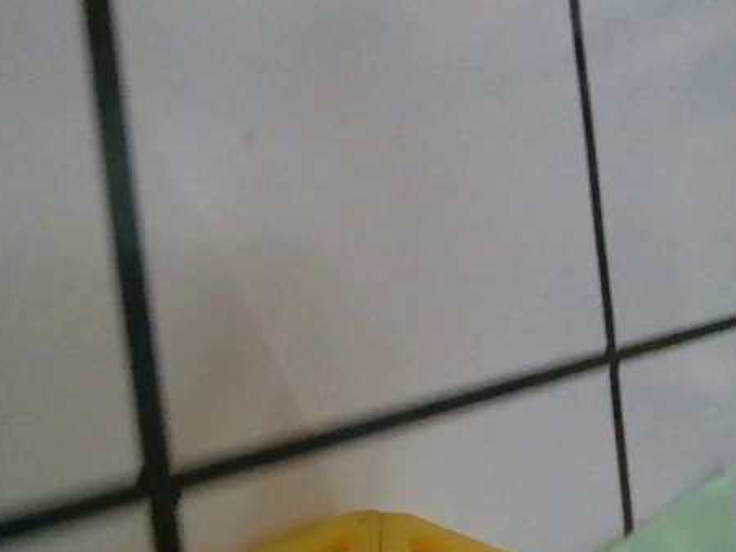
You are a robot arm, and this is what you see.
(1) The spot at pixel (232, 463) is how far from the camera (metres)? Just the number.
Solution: 0.084
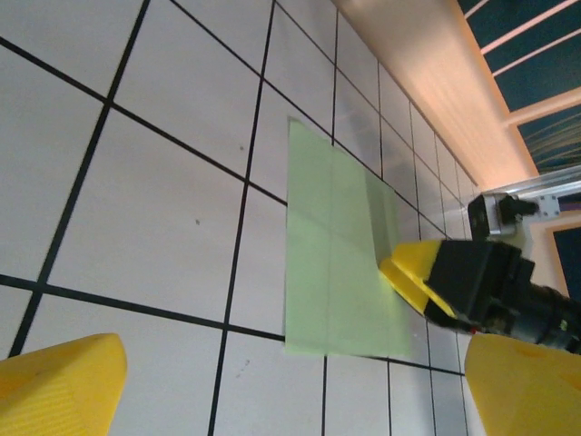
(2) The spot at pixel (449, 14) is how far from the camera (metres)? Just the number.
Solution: 0.472
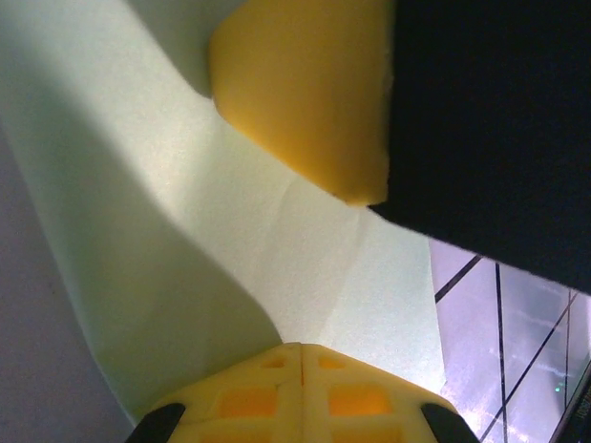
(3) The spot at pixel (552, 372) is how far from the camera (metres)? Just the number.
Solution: 0.250
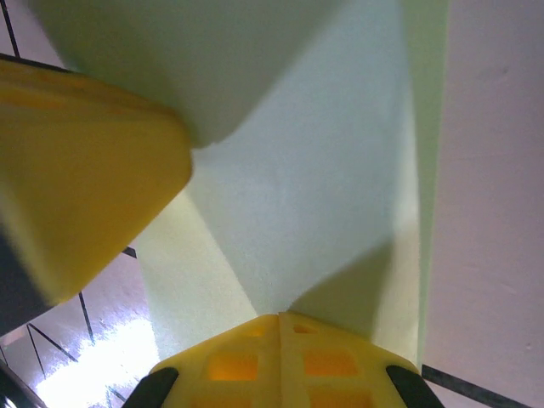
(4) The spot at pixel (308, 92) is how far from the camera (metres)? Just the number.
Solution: 0.068
